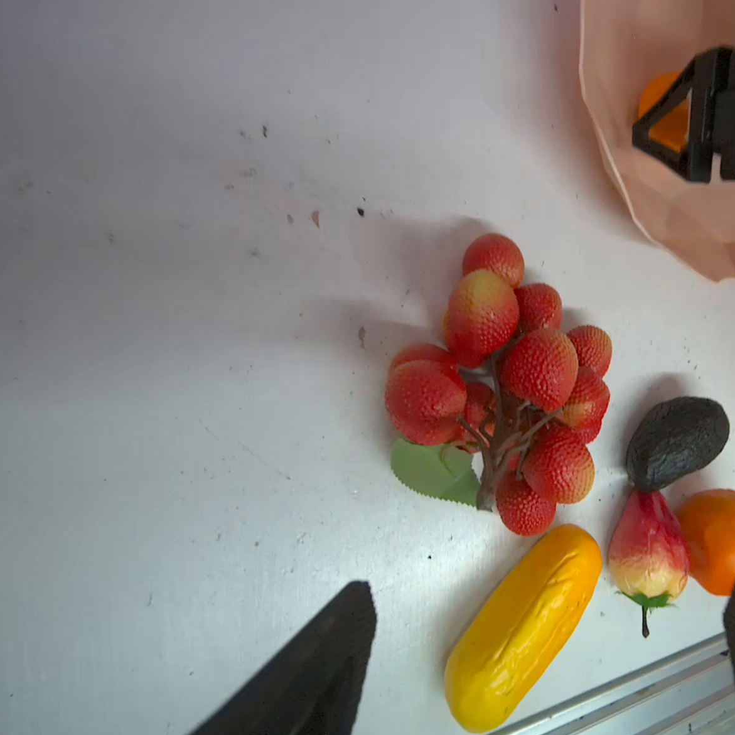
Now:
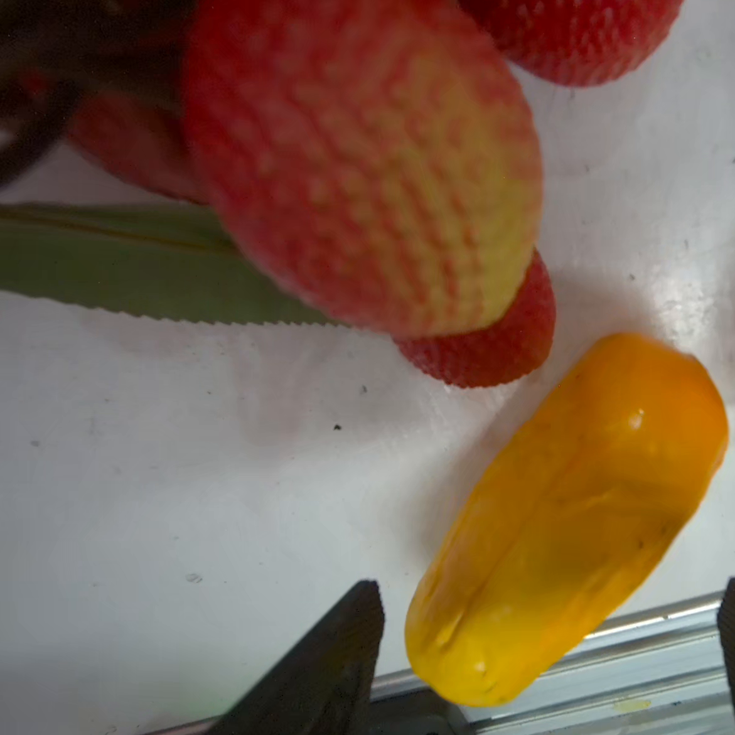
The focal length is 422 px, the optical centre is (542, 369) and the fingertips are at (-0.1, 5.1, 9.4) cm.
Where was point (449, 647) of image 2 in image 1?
[498, 662]
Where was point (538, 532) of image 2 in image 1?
[545, 596]
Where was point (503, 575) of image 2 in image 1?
[527, 620]
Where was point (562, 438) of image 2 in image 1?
[553, 558]
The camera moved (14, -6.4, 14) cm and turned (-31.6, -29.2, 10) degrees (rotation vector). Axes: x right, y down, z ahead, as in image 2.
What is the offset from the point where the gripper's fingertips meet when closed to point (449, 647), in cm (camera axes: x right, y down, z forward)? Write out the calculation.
Same point in image 1: (498, 662)
Lens distortion: small
Corrected for the turn = (498, 662) rotated by (31.6, 29.2, -10) degrees = (744, 386)
Parallax in x = 744 - 449 = 295 px
Pixels from centre = 744 - 542 = 202 px
Depth = (focal length * move right - pixels from centre * move ahead) / parallax = (422 * 14 - 202 * 14) / 295 = (5908 - 2828) / 295 = 3080 / 295 = 10.4 cm
Right of the camera ~ -2.3 cm
Down from the camera ~ 6.4 cm
Offset = (right, down, depth) - fingertips = (-2.3, 6.4, 10.4) - (-0.1, 5.1, 9.4) = (-2.2, 1.3, 1.0) cm
Is that point where the fingertips would close? maybe
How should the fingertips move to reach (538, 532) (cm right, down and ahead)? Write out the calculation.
Same point in image 1: (545, 596)
Lens distortion: small
Corrected for the turn = (545, 596) rotated by (31.6, 29.2, -10) degrees = (792, 331)
Parallax in x = 792 - 538 = 254 px
Pixels from centre = 792 - 542 = 250 px
Depth = (focal length * move right - pixels from centre * move ahead) / parallax = (422 * 14 - 250 * 14) / 254 = (5908 - 3500) / 254 = 2408 / 254 = 9.5 cm
Right of the camera ~ -0.1 cm
Down from the camera ~ 3.4 cm
Offset = (right, down, depth) - fingertips = (-0.1, 3.4, 9.5) - (-0.1, 5.1, 9.4) = (0.0, -1.7, 0.1) cm
Is that point where the fingertips would close? maybe
